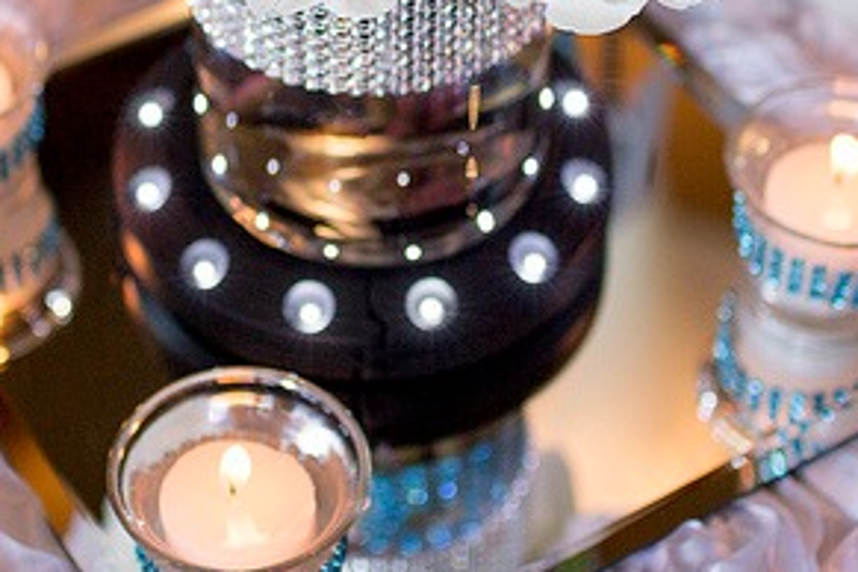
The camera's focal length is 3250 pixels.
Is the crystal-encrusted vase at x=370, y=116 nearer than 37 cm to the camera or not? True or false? false
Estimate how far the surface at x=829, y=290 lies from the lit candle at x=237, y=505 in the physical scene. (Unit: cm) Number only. 18.1
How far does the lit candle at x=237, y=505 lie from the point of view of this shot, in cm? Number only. 82.9
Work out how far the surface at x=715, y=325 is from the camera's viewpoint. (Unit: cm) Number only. 91.8
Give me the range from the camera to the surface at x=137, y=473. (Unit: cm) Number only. 83.6
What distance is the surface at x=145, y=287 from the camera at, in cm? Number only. 92.6
